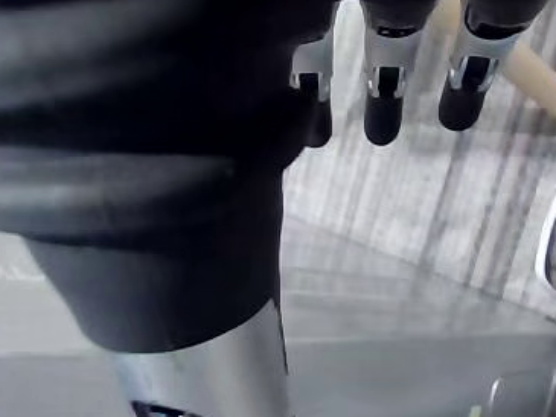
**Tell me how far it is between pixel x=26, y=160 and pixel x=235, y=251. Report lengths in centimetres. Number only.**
2.6

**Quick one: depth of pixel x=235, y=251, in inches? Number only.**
2.4

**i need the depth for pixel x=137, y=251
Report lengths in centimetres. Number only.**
5.7

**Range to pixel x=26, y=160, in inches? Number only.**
2.3

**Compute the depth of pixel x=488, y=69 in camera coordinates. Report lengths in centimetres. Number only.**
16.0

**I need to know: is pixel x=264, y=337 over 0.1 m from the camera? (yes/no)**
no

